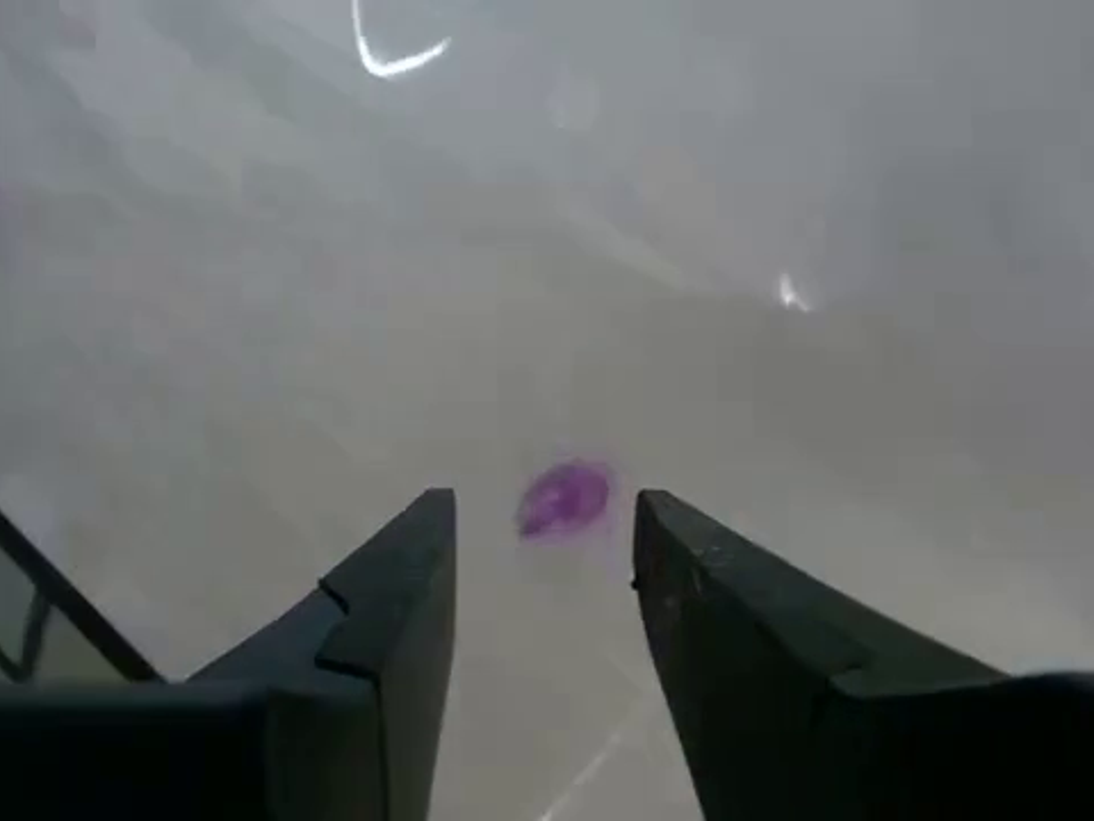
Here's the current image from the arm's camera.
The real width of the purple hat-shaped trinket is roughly 2.1 cm.
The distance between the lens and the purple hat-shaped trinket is 16.9 cm.
